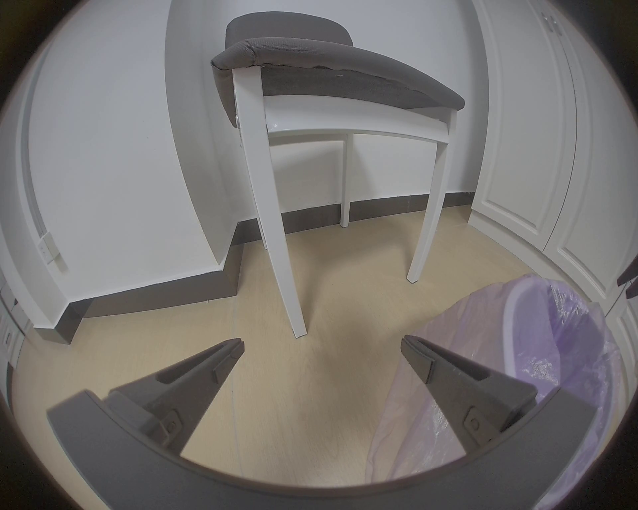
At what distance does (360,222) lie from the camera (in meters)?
0.74

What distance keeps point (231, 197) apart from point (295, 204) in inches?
9.44

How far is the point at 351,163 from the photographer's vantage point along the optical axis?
0.56 m

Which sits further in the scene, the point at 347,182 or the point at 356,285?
the point at 347,182

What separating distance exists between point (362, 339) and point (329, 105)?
15.12 inches

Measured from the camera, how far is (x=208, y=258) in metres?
0.37

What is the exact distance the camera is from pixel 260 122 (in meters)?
0.13

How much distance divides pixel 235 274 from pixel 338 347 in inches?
13.70

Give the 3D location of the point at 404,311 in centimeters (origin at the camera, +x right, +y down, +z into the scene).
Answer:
(20.3, 13.1, 36.9)

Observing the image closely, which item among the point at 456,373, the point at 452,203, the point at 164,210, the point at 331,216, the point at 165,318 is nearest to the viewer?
the point at 456,373

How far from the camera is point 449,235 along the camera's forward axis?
24.56 inches

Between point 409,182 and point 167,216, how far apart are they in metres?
0.92

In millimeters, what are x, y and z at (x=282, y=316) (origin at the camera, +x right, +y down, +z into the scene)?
(-84, 141, 386)

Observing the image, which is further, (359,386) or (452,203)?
(452,203)

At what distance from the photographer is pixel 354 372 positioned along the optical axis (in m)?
0.28

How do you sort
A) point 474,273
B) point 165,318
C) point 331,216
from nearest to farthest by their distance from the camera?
point 165,318 → point 474,273 → point 331,216

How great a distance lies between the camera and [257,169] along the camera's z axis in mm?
153

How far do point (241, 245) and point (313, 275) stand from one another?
0.32 meters

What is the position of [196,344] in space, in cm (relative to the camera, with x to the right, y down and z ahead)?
(-28.1, 20.5, 31.9)

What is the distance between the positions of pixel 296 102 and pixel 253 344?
408mm

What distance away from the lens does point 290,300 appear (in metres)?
0.27

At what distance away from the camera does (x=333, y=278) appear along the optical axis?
0.48 metres

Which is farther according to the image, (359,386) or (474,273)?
(474,273)
